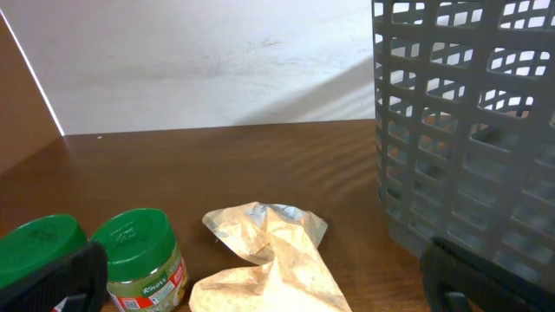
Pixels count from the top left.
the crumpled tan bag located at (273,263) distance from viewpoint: 23 cm
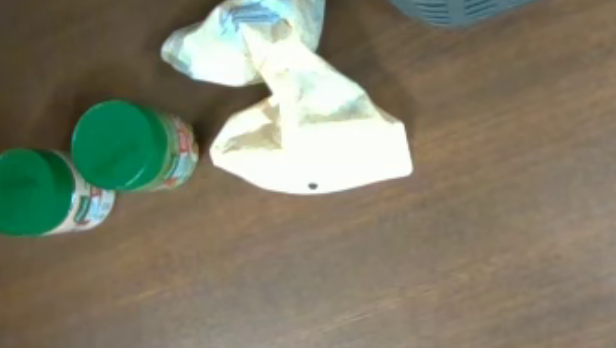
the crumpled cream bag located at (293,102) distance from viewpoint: 44 cm
